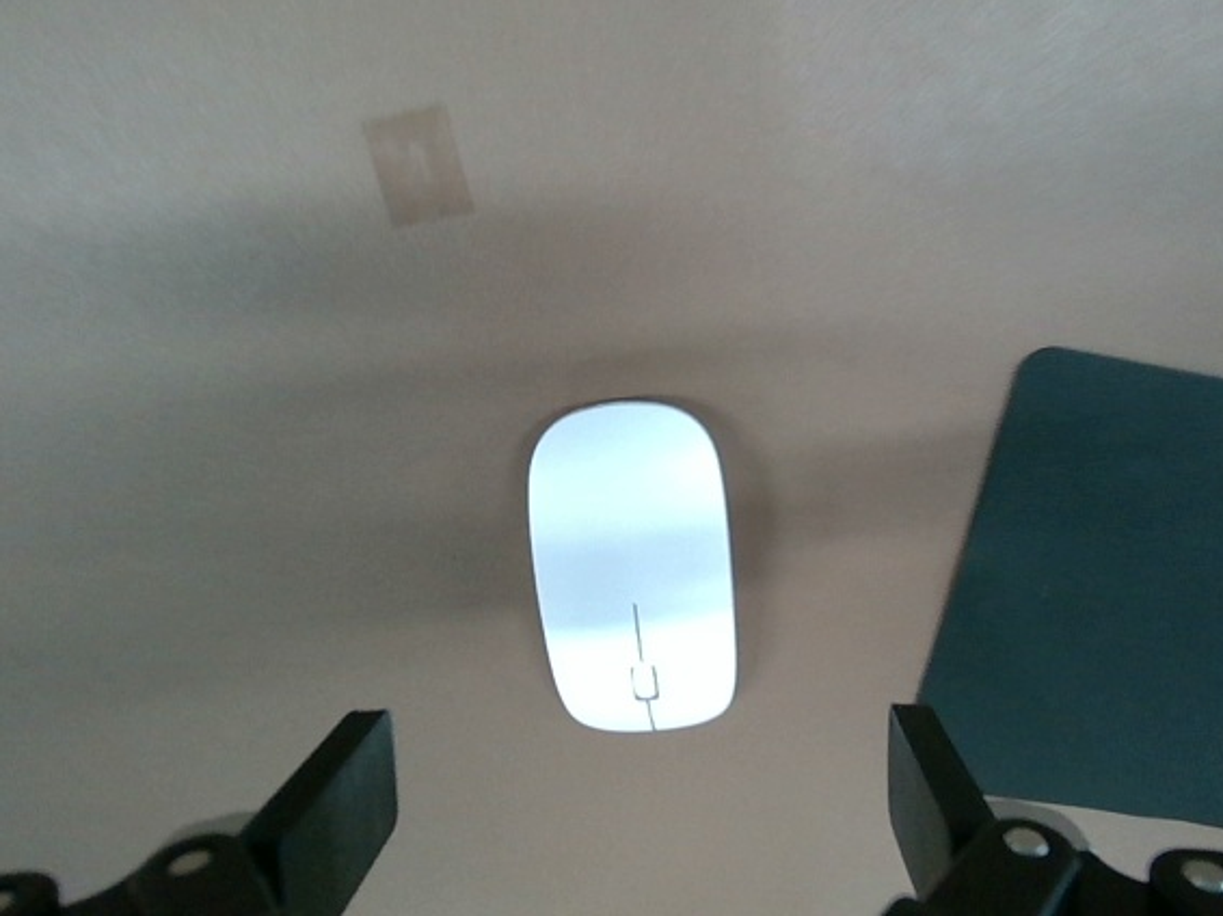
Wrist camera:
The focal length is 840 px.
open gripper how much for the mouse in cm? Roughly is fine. 6 centimetres or so.
